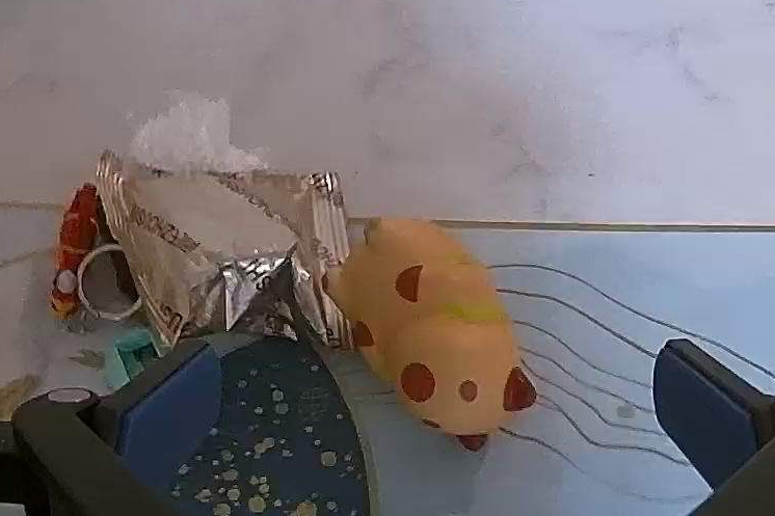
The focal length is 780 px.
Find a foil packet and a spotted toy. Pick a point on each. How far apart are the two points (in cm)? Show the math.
Foil packet: at (218, 247), depth ≈ 24.4 cm
Spotted toy: at (436, 325), depth ≈ 22.0 cm
Offset in the image plane ≈ 7.3 cm
Depth offset = 24.4 - 22.0 = 2.4 cm
Distance = sqrt(offset in the image plane^2 + depth offset^2) = sqrt(7.3^2 + 2.4^2) = 7.7 cm
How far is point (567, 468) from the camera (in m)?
0.228
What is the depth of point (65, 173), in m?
0.337
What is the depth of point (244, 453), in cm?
23.6
